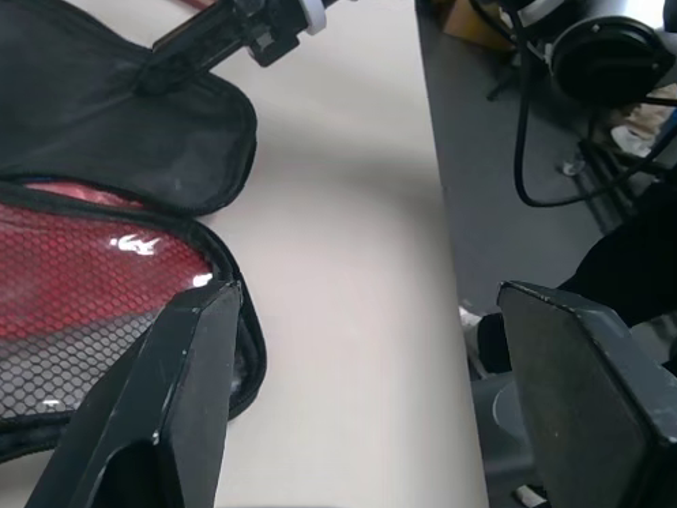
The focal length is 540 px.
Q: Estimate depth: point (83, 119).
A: 29.7cm
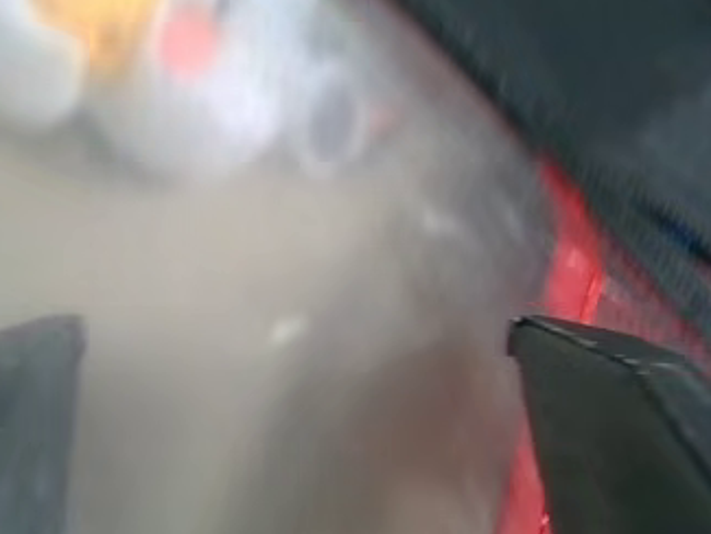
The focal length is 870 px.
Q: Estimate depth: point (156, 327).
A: 12.6cm
